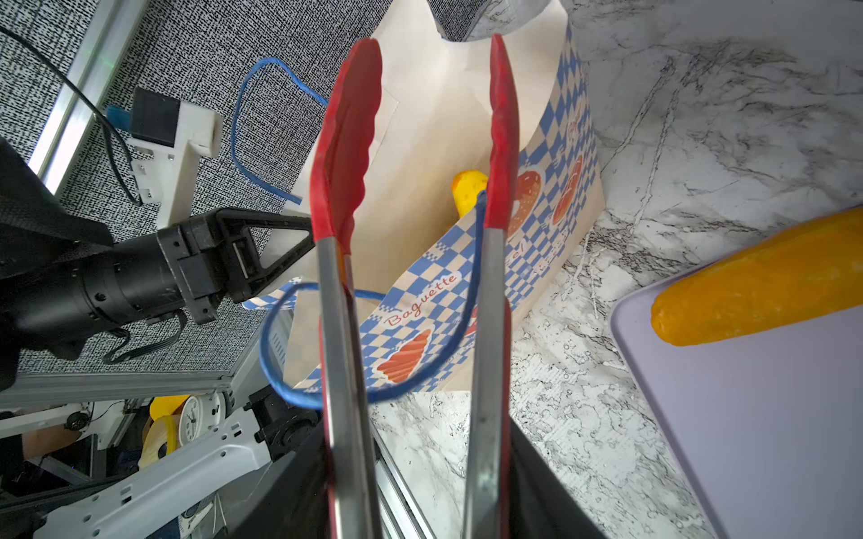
Side of the gripper the flat lavender tray at <770, 420> is on (as seen in the image): right
to get centred horizontally in the frame, the long orange loaf needs to go left.
